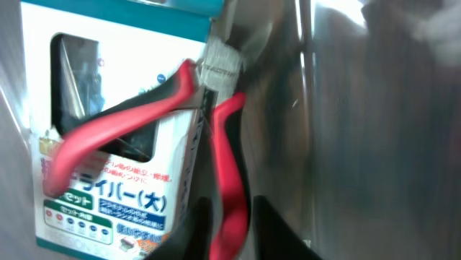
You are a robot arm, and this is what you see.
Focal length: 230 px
Suppose you trimmed away the right half of the picture. Would most of the pliers at (137, 112) remain?
A: no B: yes
=> B: yes
If this photo were rotated 90 degrees clockwise, would the pliers at (137, 112) end up nearer the bottom or top?
A: top B: bottom
=> A: top
